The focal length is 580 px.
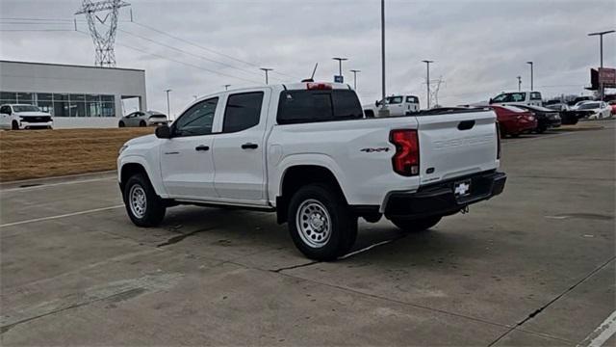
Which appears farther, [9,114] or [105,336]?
[9,114]

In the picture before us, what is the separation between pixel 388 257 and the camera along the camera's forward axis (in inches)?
246

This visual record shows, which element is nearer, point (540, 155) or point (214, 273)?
point (214, 273)

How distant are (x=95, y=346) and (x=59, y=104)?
61.8 m

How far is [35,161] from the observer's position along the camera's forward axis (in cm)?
1878

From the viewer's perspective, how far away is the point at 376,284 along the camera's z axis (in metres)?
5.29

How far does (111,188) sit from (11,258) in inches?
283

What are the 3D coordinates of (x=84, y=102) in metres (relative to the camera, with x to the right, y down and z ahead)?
(-24.30, -7.68, 62.66)

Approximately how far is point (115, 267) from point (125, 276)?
1.41 feet

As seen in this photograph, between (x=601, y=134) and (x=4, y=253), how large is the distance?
2301cm

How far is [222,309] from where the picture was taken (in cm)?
475

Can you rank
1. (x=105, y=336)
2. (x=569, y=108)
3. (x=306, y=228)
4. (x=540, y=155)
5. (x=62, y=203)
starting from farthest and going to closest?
(x=569, y=108) > (x=540, y=155) > (x=62, y=203) > (x=306, y=228) > (x=105, y=336)

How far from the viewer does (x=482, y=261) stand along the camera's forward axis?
5.92 metres

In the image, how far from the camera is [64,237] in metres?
8.02

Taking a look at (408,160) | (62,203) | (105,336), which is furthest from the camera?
(62,203)

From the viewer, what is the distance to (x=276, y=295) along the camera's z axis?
16.6ft

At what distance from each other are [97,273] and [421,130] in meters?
3.63

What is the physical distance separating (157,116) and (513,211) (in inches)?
1590

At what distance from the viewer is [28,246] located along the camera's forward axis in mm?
7551

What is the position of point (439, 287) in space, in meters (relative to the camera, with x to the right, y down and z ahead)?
(1.16, 1.01, 5.11)

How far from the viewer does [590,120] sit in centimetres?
4056

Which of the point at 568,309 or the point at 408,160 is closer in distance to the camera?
the point at 568,309

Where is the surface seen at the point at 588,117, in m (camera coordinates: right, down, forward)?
(19.83, -3.98, 40.78)
